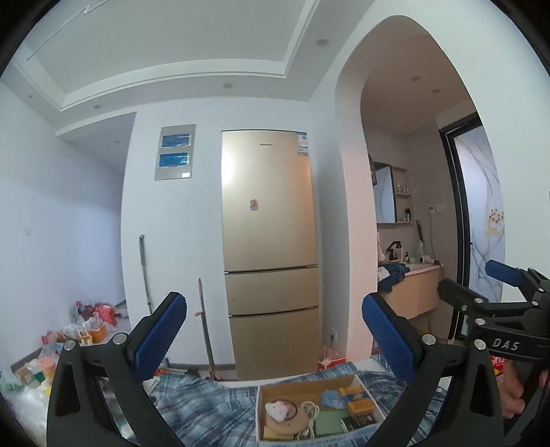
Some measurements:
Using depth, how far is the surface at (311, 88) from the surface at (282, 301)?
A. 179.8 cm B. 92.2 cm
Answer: A
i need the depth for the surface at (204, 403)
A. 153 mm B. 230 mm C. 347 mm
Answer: C
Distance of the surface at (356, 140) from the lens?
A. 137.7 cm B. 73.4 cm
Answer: A
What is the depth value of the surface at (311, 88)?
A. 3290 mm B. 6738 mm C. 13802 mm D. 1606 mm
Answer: D
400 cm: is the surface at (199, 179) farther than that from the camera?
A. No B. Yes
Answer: A
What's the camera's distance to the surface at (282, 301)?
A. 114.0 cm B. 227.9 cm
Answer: A
